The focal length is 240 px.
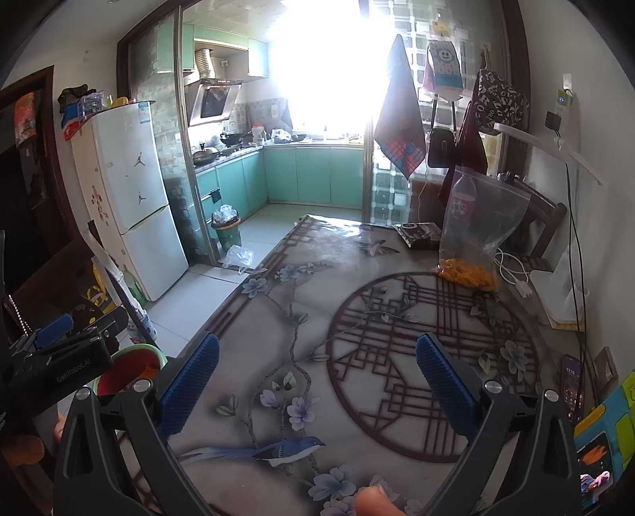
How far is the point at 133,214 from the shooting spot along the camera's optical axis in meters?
1.282

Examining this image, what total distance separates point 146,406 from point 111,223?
1776 millimetres

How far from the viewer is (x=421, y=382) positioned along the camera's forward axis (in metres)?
0.329

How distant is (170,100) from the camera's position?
1192 mm

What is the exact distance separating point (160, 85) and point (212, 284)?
1.645m

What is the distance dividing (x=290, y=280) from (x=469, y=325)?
0.401m

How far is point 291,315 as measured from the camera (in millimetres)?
464

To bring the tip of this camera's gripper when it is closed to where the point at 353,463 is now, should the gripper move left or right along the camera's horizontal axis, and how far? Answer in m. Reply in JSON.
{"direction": "right", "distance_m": 0.045}

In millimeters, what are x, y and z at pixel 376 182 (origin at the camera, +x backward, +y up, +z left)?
(-1177, 438, -302)

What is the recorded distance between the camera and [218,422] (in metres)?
0.284

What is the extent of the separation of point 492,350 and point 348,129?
2.989m

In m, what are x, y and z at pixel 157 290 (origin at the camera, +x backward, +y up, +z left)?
(-1.600, -0.177, 1.248)

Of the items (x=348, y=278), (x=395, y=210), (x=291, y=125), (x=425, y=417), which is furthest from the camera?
(x=291, y=125)

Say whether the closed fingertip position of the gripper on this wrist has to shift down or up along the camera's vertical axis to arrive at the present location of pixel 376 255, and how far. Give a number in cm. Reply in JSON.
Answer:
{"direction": "up", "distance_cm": 6.7}

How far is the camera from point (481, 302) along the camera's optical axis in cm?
45.7

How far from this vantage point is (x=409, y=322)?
434 mm

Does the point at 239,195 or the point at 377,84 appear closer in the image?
the point at 377,84

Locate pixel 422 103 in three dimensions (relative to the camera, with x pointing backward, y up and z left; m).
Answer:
(-0.852, 0.748, -0.474)

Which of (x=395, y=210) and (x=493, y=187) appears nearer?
(x=493, y=187)

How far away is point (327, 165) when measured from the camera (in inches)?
101.30

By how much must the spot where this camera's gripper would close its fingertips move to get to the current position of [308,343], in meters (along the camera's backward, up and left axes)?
(-0.280, -0.096, 0.017)

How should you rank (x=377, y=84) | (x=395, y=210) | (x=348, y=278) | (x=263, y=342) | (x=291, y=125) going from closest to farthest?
(x=263, y=342) → (x=348, y=278) → (x=377, y=84) → (x=395, y=210) → (x=291, y=125)

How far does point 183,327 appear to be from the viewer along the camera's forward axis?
138.6 centimetres

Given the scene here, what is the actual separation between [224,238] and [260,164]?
118.0 centimetres

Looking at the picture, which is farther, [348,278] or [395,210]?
[395,210]

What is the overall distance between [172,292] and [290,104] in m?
2.719

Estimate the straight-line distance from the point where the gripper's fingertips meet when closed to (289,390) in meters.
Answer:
0.258
